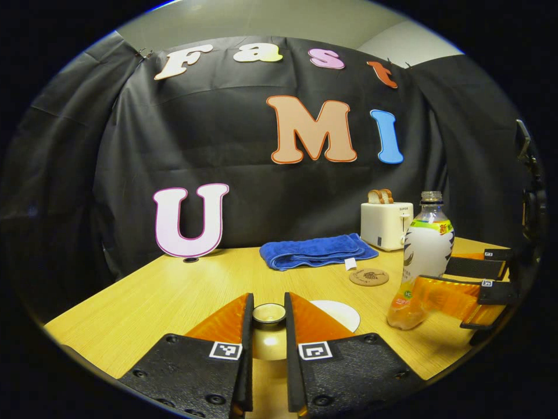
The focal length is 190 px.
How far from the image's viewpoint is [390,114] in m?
0.719

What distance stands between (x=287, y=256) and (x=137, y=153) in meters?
0.751

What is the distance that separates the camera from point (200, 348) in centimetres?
5.6

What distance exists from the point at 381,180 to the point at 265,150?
0.529 metres

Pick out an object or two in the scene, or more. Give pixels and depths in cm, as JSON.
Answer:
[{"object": "coaster", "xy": [369, 276], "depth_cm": 36.4}, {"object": "worktop", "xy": [172, 297], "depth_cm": 30.2}, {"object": "lid", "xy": [268, 314], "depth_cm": 11.5}, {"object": "cup", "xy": [269, 337], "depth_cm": 10.0}]

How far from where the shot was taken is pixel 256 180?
0.695m

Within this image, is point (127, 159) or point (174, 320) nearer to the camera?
point (174, 320)

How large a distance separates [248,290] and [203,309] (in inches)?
4.49

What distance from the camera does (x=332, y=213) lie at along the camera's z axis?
73.3cm

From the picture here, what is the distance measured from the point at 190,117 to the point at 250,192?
1.496ft

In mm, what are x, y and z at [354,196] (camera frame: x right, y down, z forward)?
(317, -61, 738)

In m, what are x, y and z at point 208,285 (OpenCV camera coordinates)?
(-0.161, 0.201, 0.379)

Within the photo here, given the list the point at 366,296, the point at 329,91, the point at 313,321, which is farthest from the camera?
the point at 329,91

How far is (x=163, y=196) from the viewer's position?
0.642m

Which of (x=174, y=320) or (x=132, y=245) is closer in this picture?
(x=174, y=320)

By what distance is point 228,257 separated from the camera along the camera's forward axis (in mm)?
604

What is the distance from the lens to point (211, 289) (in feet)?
1.175

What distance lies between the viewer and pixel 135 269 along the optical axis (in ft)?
1.877
